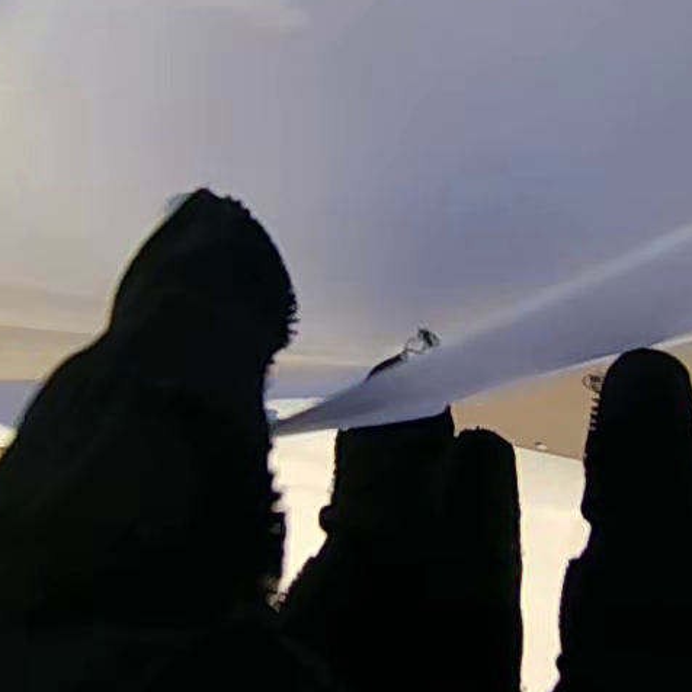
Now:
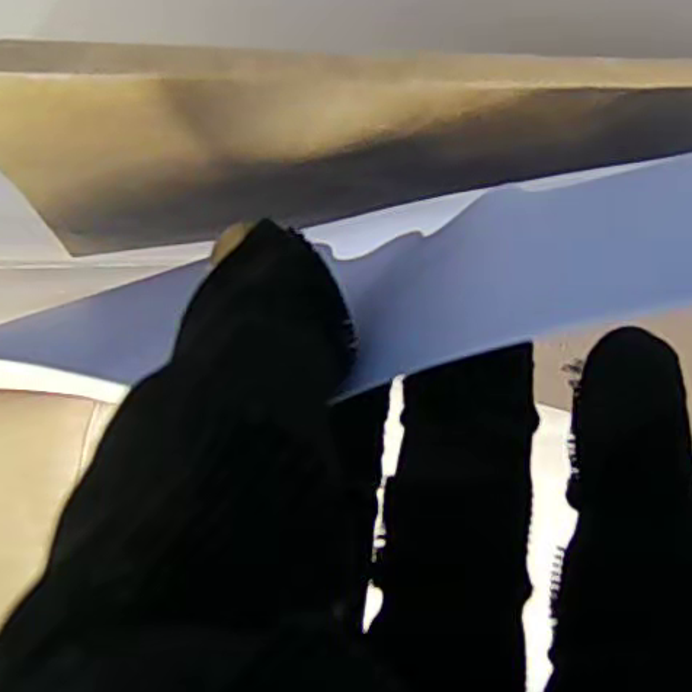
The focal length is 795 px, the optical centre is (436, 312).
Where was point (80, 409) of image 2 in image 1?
hidden
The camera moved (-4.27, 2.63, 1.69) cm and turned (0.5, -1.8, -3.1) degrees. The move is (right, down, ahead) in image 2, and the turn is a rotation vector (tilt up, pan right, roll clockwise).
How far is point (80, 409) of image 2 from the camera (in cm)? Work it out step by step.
Match in image 1: hidden, so can't triangulate
Depth by eye ≈ 53.5 cm
